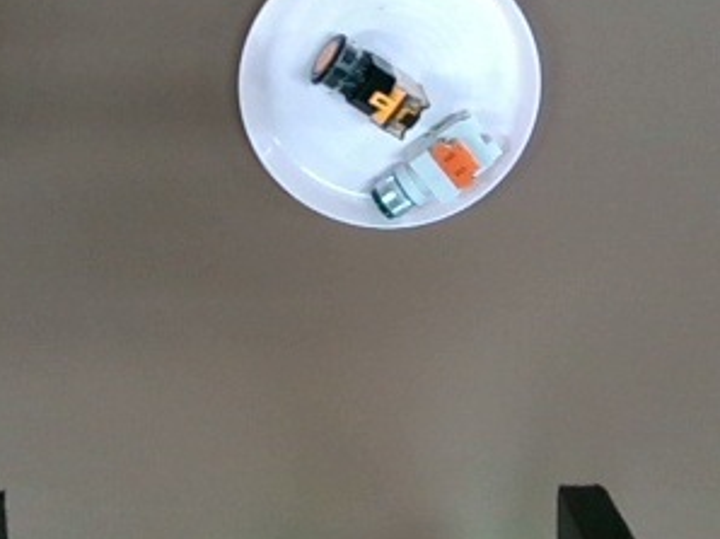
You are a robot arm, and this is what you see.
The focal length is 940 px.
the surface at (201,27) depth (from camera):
0.56 metres
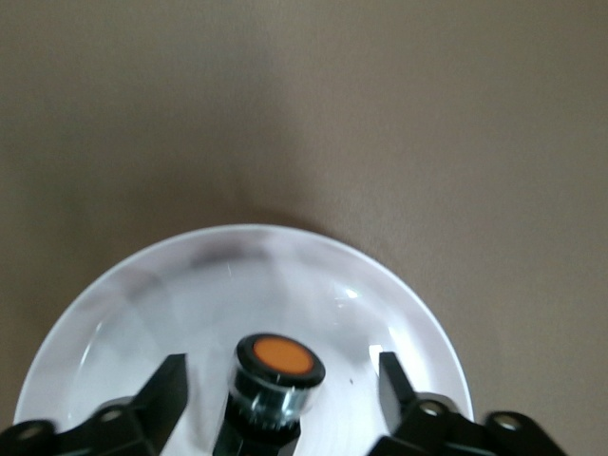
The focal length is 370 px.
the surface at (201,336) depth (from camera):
0.15 metres
